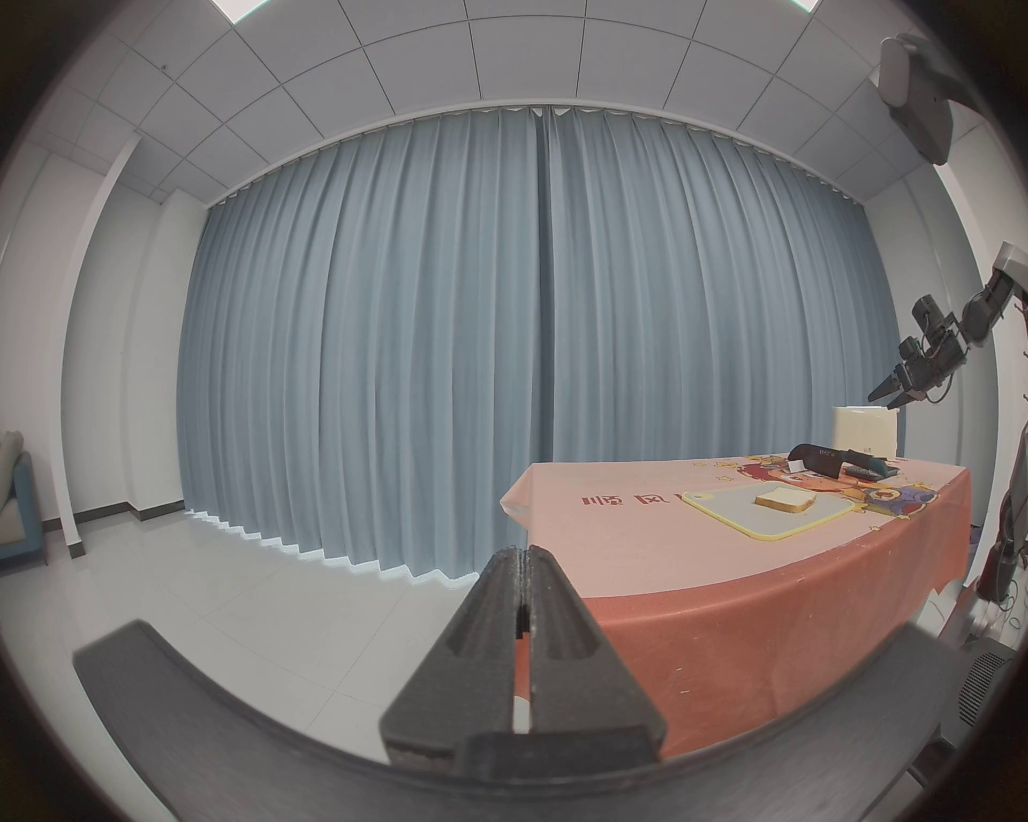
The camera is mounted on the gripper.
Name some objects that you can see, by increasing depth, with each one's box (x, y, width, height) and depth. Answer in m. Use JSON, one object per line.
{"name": "cutting board", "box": [680, 481, 176, 60], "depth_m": 0.332}
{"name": "blue curtain", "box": [178, 109, 720, 467], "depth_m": 1.286}

